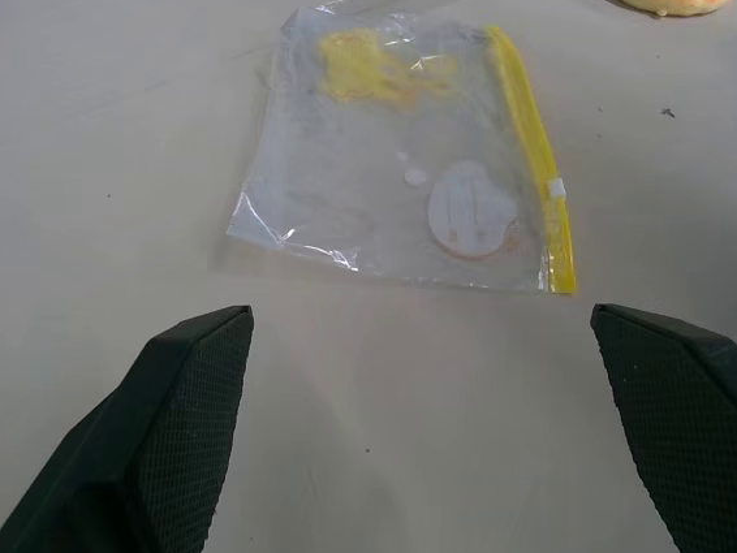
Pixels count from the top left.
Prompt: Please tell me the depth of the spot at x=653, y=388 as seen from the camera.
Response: 8.0 centimeters.

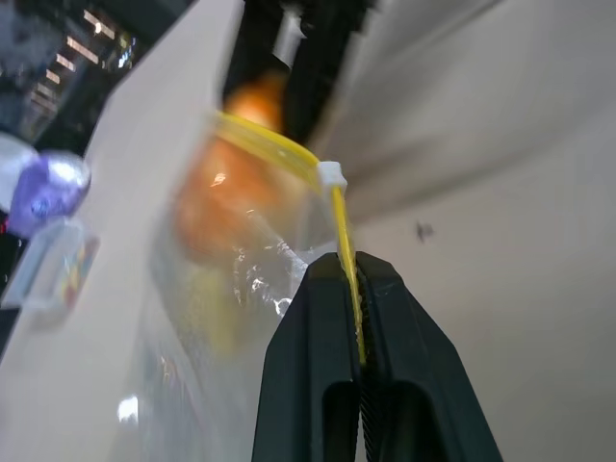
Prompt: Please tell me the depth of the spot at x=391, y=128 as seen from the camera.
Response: 19.1 centimeters.

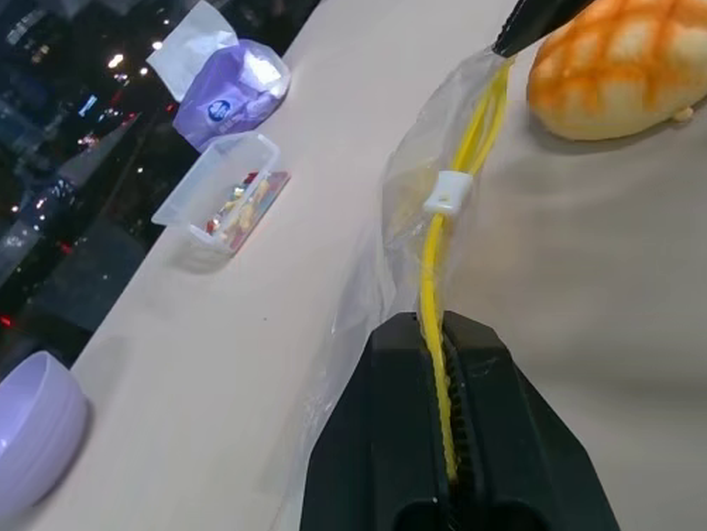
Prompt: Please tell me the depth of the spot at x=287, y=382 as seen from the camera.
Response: 29.2 centimeters.

